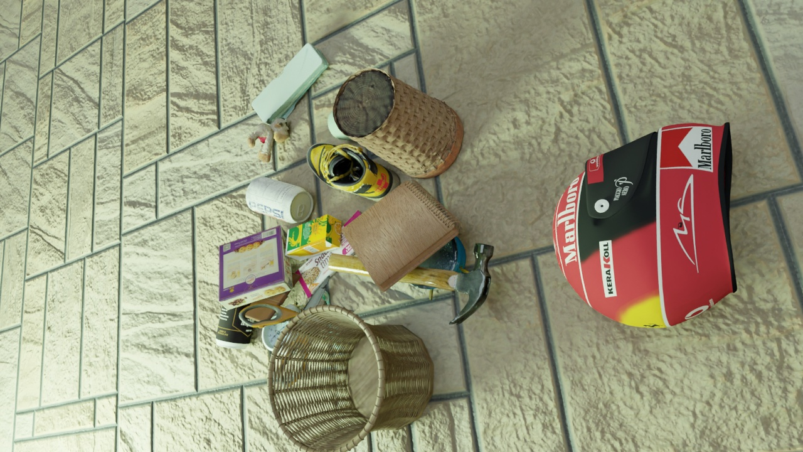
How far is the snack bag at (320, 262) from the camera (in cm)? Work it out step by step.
Edge pixels: (360, 214), (299, 276)
True size ≈ 17.5 cm
Size in pixels = √((360 - 299)² + (276 - 214)²) = 87 px
Focal length ≈ 580 px
Distance = focal length · true size / size in pixels = 580 · 17.5 / 87 = 116.7 cm
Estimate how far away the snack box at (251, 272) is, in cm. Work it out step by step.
Edge pixels: (218, 290), (290, 266)
True size ≈ 15.6 cm
Size in pixels = √((290 - 218)² + (290 - 266)²) = 76 px
Distance = focal length · true size / size in pixels = 580 · 15.6 / 76 = 119.1 cm
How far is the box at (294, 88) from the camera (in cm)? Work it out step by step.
Edge pixels: (320, 52), (260, 119)
True size ≈ 20.0 cm
Size in pixels = √((320 - 260)² + (119 - 52)²) = 90 px
Distance = focal length · true size / size in pixels = 580 · 20.0 / 90 = 128.9 cm
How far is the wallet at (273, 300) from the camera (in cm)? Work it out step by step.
Edge pixels: (245, 316), (299, 276)
True size ≈ 13.8 cm
Size in pixels = √((299 - 245)² + (316 - 276)²) = 67 px
Distance = focal length · true size / size in pixels = 580 · 13.8 / 67 = 119.5 cm
